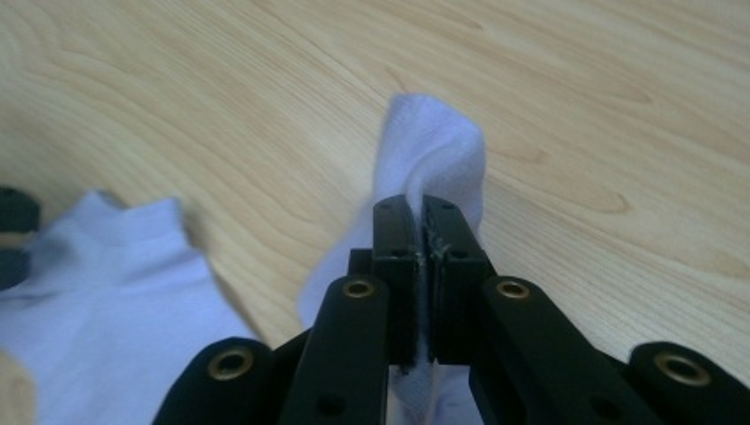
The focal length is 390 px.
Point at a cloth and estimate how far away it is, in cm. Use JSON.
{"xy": [115, 312], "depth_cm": 16.9}
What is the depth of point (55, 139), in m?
0.217
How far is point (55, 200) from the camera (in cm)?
19.8
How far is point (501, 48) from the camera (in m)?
0.218
